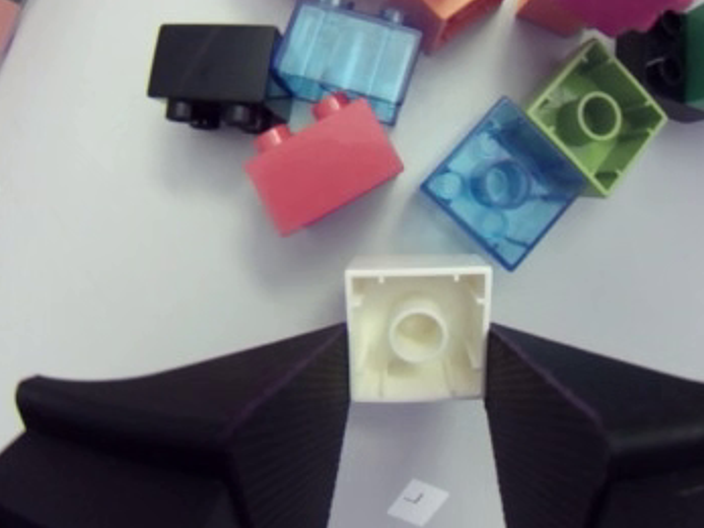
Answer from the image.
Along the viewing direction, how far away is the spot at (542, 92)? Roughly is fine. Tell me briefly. Looks like 10 centimetres.
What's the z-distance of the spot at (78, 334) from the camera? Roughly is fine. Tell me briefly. That's 14 centimetres.
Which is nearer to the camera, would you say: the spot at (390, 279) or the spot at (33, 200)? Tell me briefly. The spot at (390, 279) is nearer the lens.
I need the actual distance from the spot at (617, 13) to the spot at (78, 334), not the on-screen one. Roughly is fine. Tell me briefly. Just about 19 centimetres.
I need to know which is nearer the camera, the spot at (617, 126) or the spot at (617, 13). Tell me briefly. The spot at (617, 13).
